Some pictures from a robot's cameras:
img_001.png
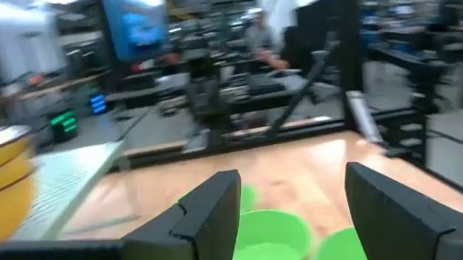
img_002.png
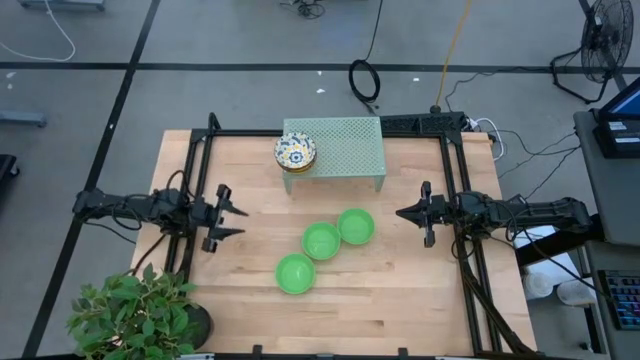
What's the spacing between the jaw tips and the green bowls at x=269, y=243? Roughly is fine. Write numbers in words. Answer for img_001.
Thirty-one centimetres.

